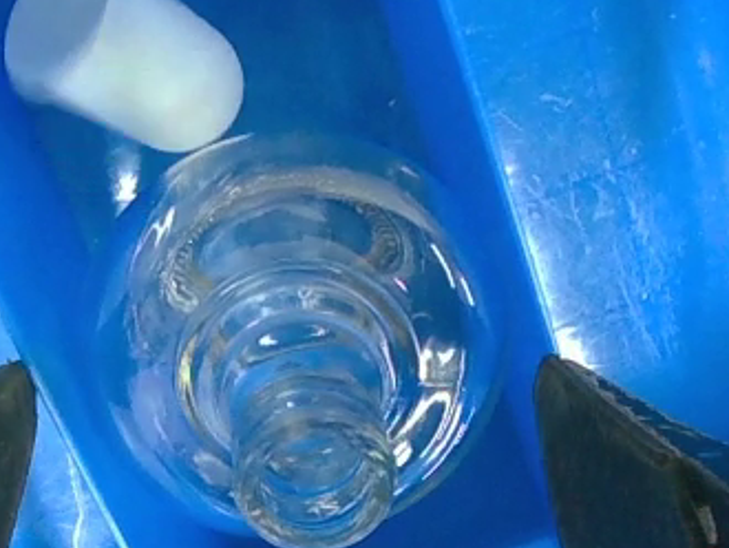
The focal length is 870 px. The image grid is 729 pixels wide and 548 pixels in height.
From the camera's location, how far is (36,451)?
0.681 feet

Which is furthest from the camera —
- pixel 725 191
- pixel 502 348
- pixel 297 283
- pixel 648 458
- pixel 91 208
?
pixel 725 191

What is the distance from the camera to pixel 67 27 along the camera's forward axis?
0.495 feet

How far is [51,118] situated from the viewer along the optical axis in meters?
0.182

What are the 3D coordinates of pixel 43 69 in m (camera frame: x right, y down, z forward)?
(-0.058, -0.037, 0.152)

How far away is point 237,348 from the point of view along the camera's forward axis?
0.451 feet

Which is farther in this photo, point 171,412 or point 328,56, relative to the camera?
point 328,56

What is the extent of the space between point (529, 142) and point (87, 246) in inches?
4.02

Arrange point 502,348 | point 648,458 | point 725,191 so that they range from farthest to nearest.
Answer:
point 725,191
point 502,348
point 648,458

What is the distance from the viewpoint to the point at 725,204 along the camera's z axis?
0.211m

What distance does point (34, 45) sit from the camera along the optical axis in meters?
0.152

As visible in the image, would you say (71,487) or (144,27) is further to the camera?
(71,487)

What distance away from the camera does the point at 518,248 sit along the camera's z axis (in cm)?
15.2

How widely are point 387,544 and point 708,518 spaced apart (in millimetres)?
148

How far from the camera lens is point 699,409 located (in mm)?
229

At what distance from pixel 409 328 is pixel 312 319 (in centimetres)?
2.0

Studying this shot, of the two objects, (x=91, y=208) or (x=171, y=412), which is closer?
(x=171, y=412)

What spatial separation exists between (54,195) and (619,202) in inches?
5.06

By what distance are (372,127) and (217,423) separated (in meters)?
0.083

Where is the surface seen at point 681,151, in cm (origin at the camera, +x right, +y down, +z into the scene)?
(7.3, -2.8, 20.6)

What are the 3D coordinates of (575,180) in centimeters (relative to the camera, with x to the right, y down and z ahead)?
(4.8, -2.2, 20.4)

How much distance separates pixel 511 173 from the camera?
0.661 ft

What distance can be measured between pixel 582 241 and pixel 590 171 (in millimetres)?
17
